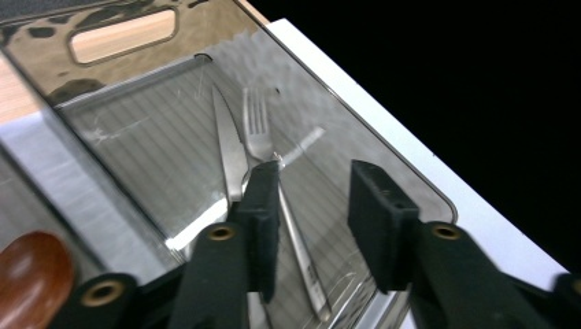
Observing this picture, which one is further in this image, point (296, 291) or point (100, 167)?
point (296, 291)

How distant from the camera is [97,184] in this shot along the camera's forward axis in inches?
8.13

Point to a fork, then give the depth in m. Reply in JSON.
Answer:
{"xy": [258, 129], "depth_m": 0.275}

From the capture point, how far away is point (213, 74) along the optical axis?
0.948ft

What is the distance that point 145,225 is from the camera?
0.145 metres

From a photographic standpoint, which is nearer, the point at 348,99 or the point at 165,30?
the point at 165,30

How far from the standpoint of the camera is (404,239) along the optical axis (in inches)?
2.95

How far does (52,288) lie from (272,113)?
0.656ft

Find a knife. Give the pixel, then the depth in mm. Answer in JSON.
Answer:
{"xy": [229, 150], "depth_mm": 254}

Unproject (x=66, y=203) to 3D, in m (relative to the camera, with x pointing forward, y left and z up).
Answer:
(0.194, 0.147, -0.025)

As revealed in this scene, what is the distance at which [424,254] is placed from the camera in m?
0.065

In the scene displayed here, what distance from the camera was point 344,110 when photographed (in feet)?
0.731

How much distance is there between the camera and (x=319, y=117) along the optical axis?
24.4 centimetres

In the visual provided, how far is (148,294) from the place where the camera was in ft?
0.204

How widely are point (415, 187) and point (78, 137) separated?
0.210m

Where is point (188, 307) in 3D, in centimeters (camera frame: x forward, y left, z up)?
(5.0, 1.7, -2.4)

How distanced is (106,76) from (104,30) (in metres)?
0.042

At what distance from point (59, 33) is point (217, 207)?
15.2 cm

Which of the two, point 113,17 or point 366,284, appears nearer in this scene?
point 113,17
